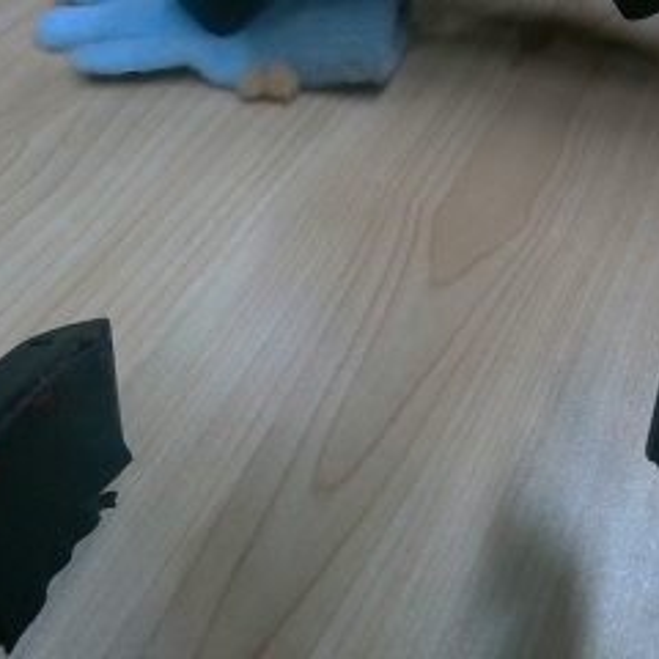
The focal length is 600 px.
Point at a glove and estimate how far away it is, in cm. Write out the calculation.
Location: (201, 37)
Endpoints: (50, 50), (405, 50)
Size in pixels = 405 − 50 = 355 px
Actual size ≈ 12.1 cm
Depth = focal length × actual size ÷ size in pixels = 600 × 12.1 ÷ 355 = 20.5 cm
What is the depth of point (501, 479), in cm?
12.0
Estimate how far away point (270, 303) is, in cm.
14.5
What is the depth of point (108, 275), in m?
0.150
